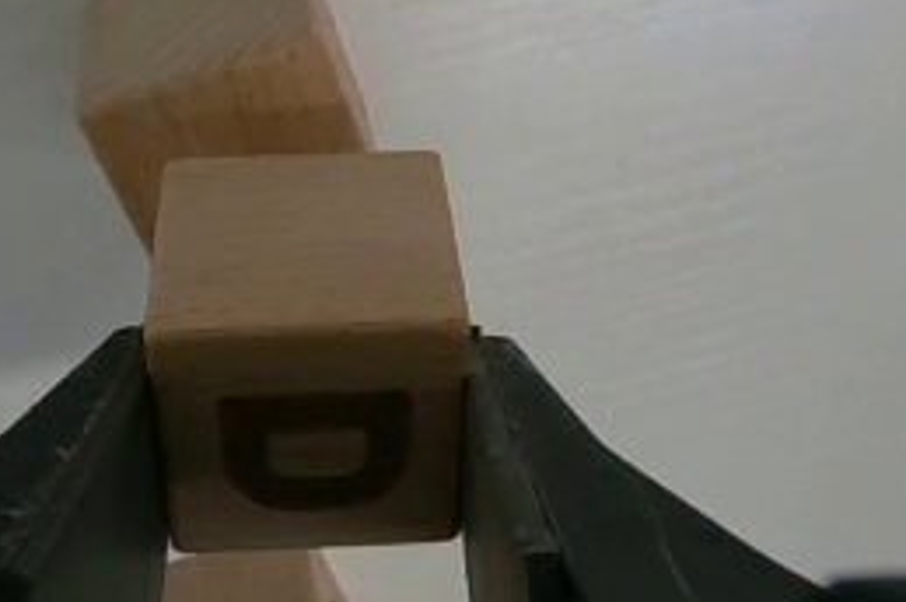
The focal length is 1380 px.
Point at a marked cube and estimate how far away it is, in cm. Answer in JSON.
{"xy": [306, 313], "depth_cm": 12.8}
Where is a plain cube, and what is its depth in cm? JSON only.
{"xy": [211, 57], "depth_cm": 15.4}
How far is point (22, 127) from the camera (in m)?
0.187
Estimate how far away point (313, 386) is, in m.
0.128
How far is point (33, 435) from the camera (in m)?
0.109
